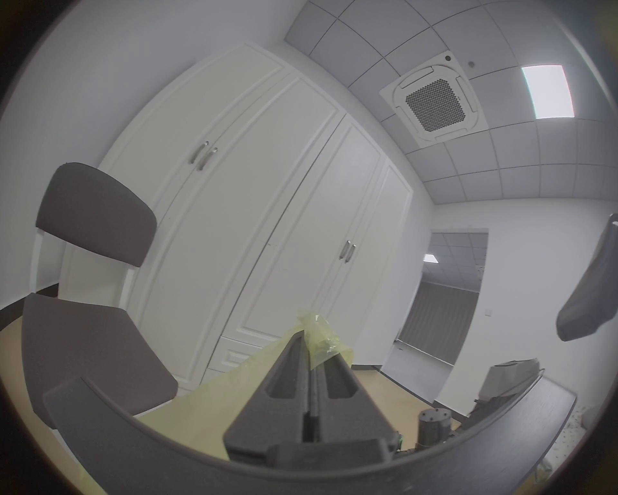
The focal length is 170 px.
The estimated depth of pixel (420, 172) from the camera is 211.4cm.
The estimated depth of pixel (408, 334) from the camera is 575.3cm.
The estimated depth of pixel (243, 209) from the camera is 62.2cm.
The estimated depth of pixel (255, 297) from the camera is 66.7cm.
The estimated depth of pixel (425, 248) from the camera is 235.1cm.
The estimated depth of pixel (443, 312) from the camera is 500.5cm.
